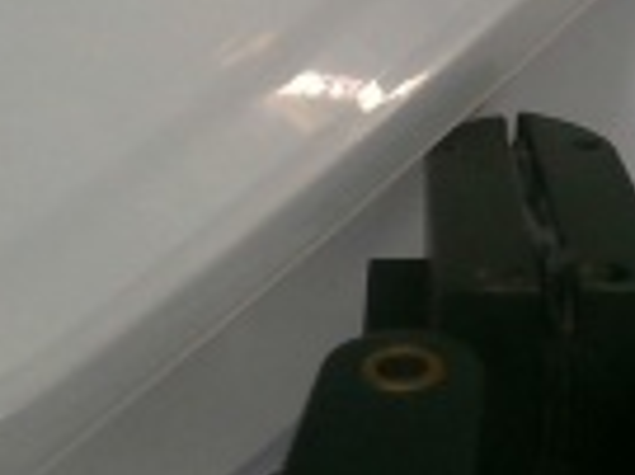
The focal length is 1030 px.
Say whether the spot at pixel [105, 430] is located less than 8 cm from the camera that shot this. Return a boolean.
false
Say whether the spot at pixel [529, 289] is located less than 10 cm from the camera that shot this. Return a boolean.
true
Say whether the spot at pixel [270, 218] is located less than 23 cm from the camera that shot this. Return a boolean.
true
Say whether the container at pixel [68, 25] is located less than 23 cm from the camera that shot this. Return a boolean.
true
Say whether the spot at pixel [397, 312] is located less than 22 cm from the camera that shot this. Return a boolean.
true
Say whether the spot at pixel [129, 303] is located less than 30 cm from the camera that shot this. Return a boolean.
true
